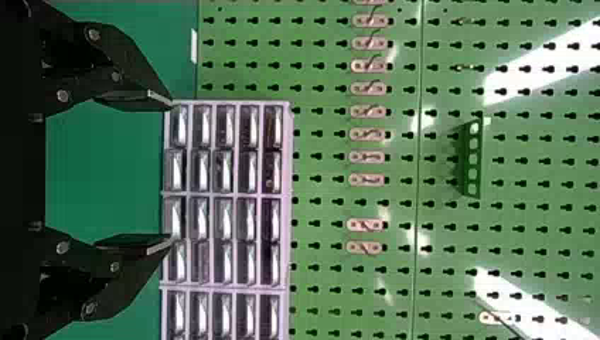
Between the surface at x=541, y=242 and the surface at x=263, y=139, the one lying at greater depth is the surface at x=541, y=242.
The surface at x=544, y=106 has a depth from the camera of 71.9 cm.
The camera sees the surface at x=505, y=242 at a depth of 72.7 cm.
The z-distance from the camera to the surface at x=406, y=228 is 76.0 cm.
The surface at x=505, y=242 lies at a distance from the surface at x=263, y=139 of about 62.4 cm.
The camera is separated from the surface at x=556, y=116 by 71.7 cm.
